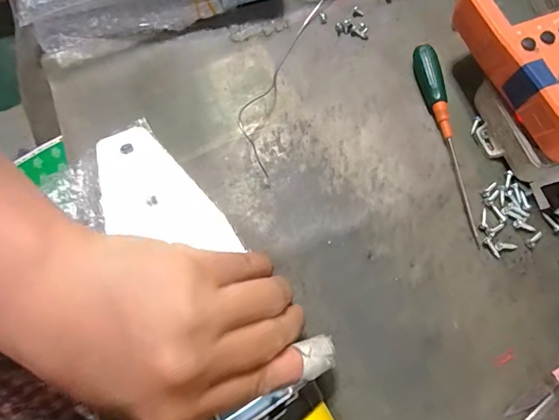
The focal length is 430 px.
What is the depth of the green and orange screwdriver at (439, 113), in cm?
29.3
